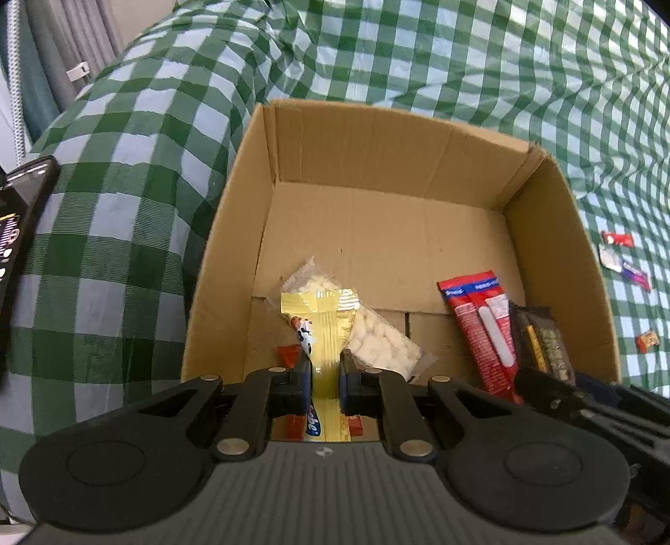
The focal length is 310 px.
ok so pixel (x=155, y=372) and pixel (x=361, y=435), which one is further away from the camera in this shot
Tell me briefly. Answer: It would be pixel (x=361, y=435).
What depth does the camera see pixel (x=544, y=236) at? Tell me briefly. Answer: 10 inches or so.
Checking: how far is pixel (x=88, y=390) from my camera right now? Tell me briefly. Answer: About 5 inches from the camera.
Quick check: how far is pixel (x=88, y=390) from pixel (x=361, y=435)? Tell me briefly. Answer: 7 inches
What's the depth to pixel (x=246, y=91)? Tell me briefly. Answer: I'd estimate 12 inches.
Tell me whether pixel (x=496, y=65) is closer to the camera than pixel (x=448, y=500). Answer: Nope.
